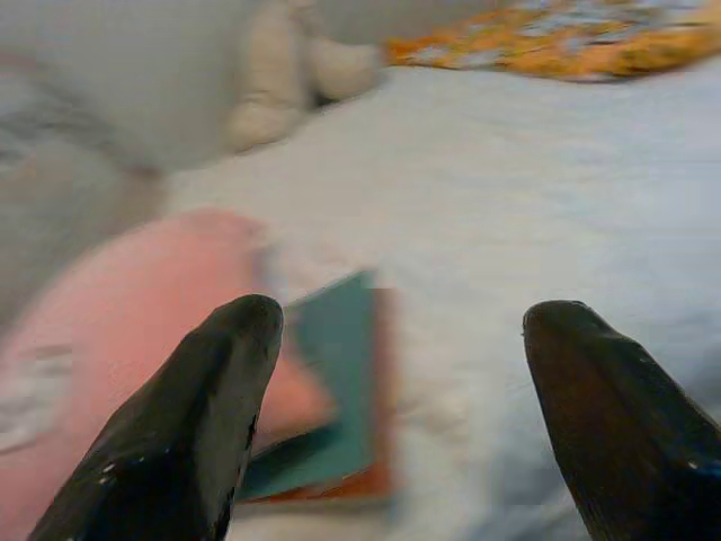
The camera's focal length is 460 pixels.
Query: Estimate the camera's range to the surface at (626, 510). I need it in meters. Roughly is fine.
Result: From the lens, the surface at (626, 510) is about 0.07 meters away.
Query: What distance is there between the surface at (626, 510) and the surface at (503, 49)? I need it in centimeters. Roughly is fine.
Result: Measured in 3D, the distance from the surface at (626, 510) to the surface at (503, 49) is 111 centimeters.
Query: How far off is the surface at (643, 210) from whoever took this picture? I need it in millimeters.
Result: The surface at (643, 210) lies at roughly 444 millimeters from the camera.
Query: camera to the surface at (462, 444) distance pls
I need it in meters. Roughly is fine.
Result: Along the camera's viewing axis, the surface at (462, 444) is 0.35 meters out.
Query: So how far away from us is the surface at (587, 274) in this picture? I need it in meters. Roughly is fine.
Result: From the lens, the surface at (587, 274) is about 0.41 meters away.
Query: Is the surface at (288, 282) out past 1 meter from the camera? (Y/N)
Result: N.
